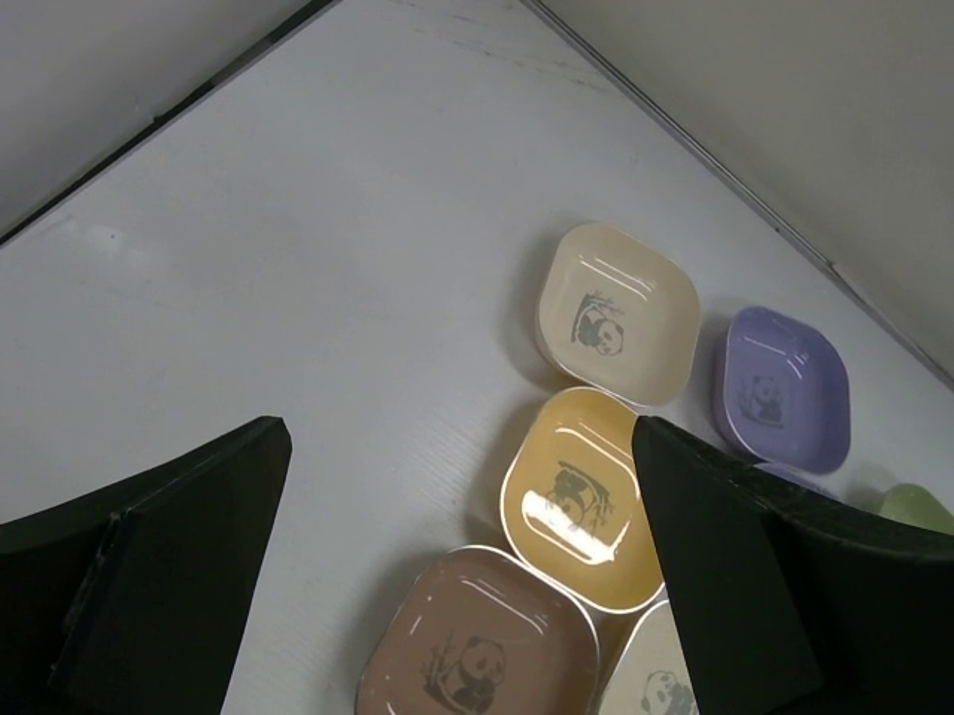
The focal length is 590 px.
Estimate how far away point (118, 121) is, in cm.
43.4
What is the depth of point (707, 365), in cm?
53.0
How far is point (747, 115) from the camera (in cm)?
57.4
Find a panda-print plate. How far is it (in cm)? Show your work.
Position in the image: (617, 312)
Edges: (547, 281), (694, 348)
Size in pixels = √((694 - 547)² + (348 - 281)²) = 162 px
Real size ≈ 13.9 cm
Distance from the camera = focal length · real size / size in pixels = 590 · 13.9 / 162 = 50.6 cm
